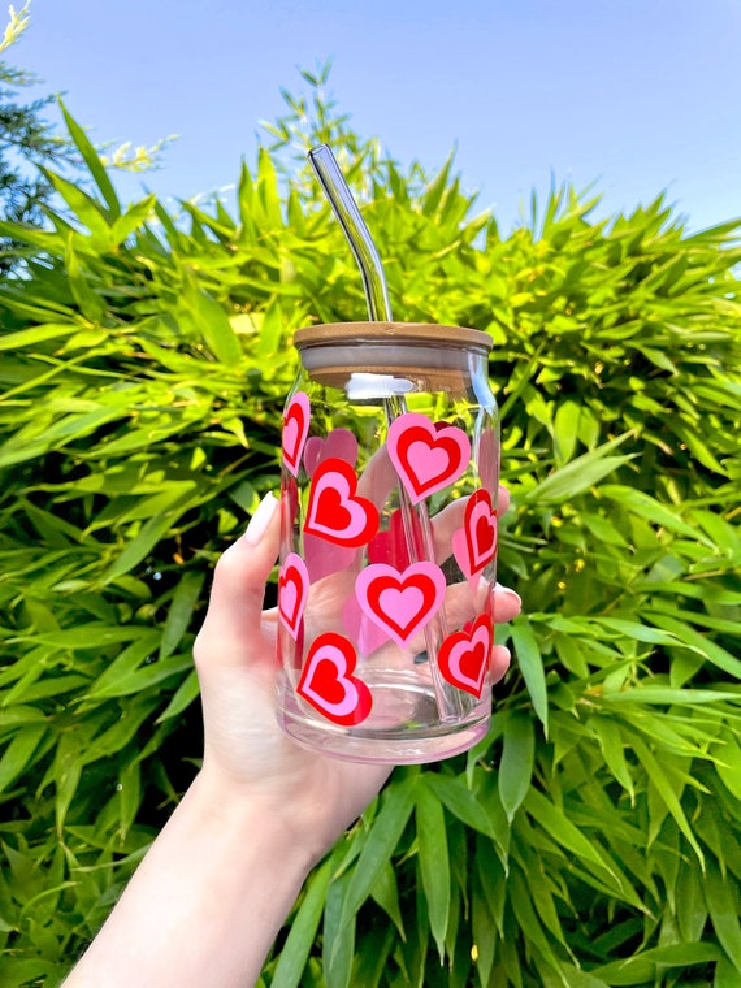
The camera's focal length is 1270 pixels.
What is the real-world size of the glass cup at its longest?
(A) 9.4 cm (B) 23.1 cm (C) 6.0 cm (D) 14.8 cm
D

Confirm or deny: the glass cup is wider than 4 cm.
(A) Yes (B) No
A

How big is the bent glass straw at pixel (390, 406) along its longest side?
(A) 99.8 cm (B) 19.9 cm (C) 58.3 cm (D) 34.1 cm
B

Estimate the physical length of the wooden lid from the picture.
(A) 6.0 cm (B) 16.3 cm (C) 9.9 cm (D) 26.9 cm
A

